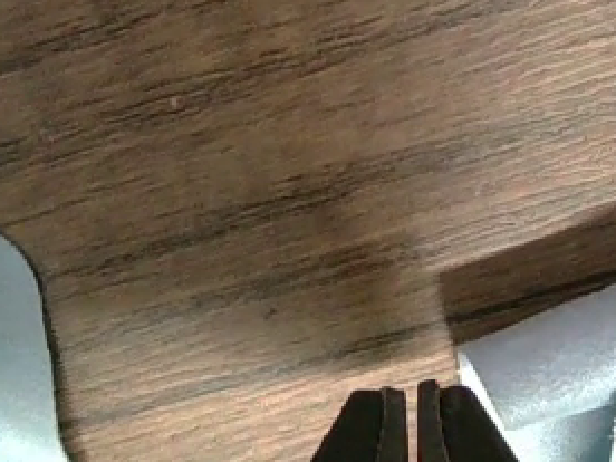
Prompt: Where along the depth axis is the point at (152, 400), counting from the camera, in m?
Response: 0.109

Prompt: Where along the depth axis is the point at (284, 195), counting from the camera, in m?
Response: 0.096

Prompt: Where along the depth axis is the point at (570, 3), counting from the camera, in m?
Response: 0.087

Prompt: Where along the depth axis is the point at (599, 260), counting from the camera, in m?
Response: 0.103

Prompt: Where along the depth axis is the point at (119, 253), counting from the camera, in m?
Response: 0.099

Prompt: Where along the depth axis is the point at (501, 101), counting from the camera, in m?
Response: 0.092

